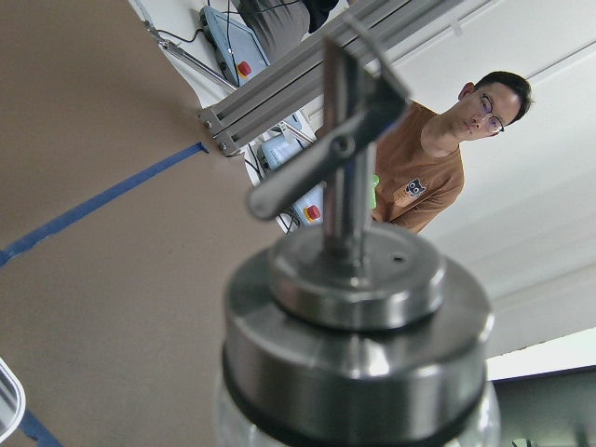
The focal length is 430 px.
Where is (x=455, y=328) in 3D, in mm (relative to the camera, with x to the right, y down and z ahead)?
(45, 31, 125)

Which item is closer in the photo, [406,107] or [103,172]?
[406,107]

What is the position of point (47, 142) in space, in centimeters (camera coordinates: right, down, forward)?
(-20.3, -6.5, 34.6)

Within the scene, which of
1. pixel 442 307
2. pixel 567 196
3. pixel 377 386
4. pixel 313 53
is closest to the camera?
pixel 377 386

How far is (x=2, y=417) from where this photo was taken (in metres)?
0.22

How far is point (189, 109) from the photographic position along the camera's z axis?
544 millimetres

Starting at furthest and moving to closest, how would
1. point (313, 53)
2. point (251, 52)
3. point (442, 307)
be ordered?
point (251, 52), point (313, 53), point (442, 307)

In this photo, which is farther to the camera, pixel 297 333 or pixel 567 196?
pixel 567 196

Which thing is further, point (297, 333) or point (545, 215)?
point (545, 215)

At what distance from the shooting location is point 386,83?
0.393ft

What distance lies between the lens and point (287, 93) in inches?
19.99

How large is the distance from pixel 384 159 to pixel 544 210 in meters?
1.35

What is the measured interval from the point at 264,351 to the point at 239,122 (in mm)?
450

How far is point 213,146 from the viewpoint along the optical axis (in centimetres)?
55.1

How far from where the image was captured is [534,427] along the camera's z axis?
2.598ft

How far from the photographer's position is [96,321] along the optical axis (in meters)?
0.31

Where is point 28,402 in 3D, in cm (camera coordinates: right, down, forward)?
(-16.1, 10.7, 25.5)

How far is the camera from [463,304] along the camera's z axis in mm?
134

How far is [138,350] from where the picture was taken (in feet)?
1.09

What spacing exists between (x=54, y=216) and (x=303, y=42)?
0.31m

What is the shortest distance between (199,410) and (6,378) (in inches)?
6.42

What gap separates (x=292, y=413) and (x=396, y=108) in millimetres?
89

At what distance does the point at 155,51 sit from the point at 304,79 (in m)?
0.20
